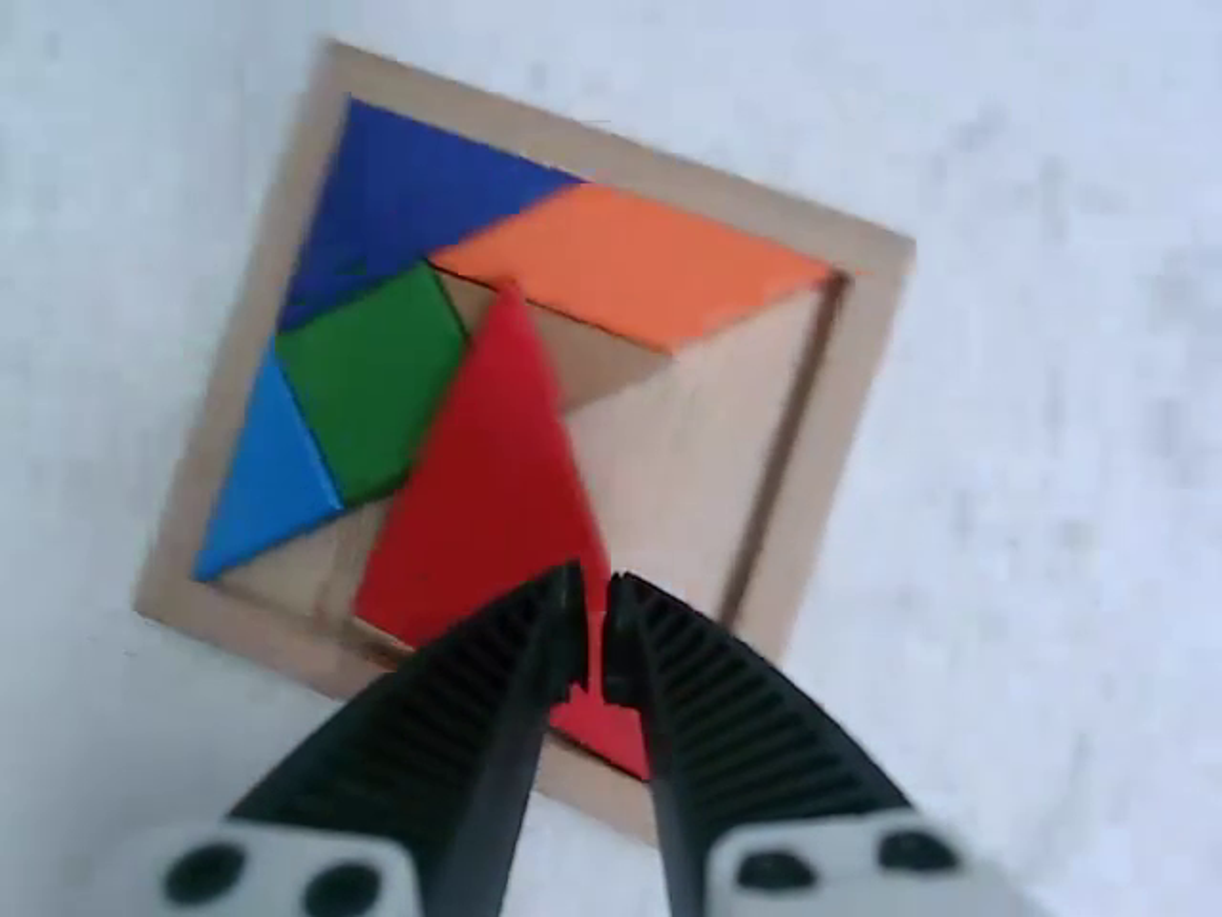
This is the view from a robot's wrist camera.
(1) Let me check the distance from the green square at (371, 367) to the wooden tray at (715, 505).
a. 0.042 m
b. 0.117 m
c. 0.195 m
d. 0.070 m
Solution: d. 0.070 m
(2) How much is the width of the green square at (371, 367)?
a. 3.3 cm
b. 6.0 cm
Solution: a. 3.3 cm
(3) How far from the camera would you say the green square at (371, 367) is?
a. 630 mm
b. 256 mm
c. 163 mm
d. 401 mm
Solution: c. 163 mm
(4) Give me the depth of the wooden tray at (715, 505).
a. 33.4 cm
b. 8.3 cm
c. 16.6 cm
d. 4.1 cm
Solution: c. 16.6 cm
